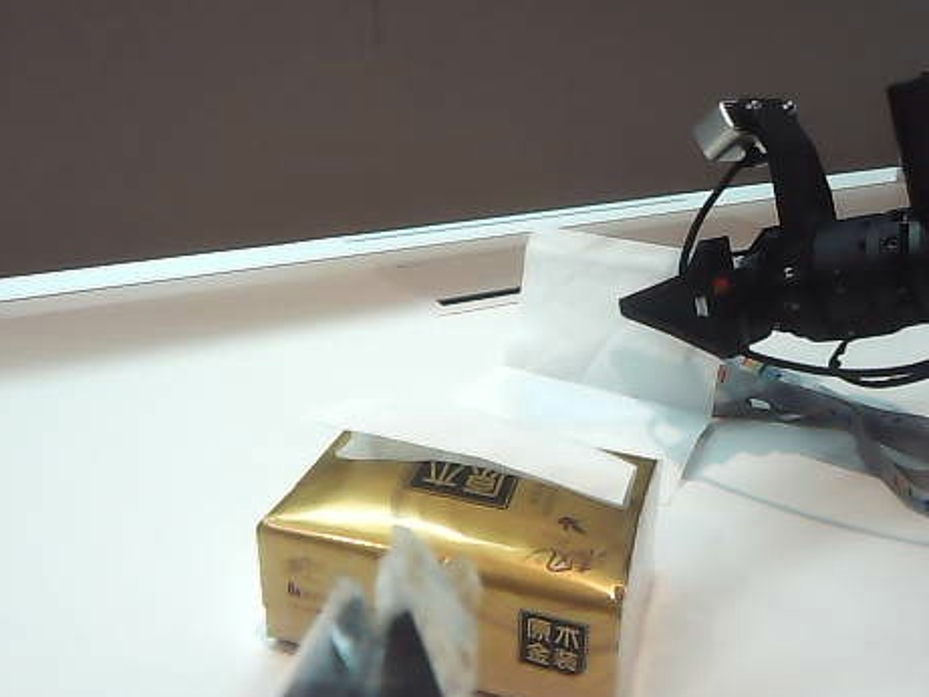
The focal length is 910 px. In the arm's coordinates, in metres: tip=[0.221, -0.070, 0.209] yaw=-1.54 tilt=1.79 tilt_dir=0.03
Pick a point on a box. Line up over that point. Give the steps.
Box: pixel (454, 571)
Going straight down, the gripper lands: below the image
Offset right in the image ≈ 0.003 m
Offset up in the image ≈ 0.192 m
Image right, in the arm's axes = (cos(yaw), sin(yaw)) = (cos(-1.54), sin(-1.54)) = (0.031, -1.000)
Image up, in the arm's axes = (-sin(yaw), cos(yaw)) = (1.000, 0.031)
Move = offset right · image right + offset up · image up = 0.003 · (0.031, -1.000) + 0.192 · (1.000, 0.031) = (0.192, 0.003) m
Target = tip + move = (0.221, -0.070) + (0.192, 0.003) = (0.413, -0.067) m
Length of the move = √(0.192² + 0.003²) = 0.192 m
Lined up to begin with (within 0.02 m)? 0.192 ≥ 0.02, so no
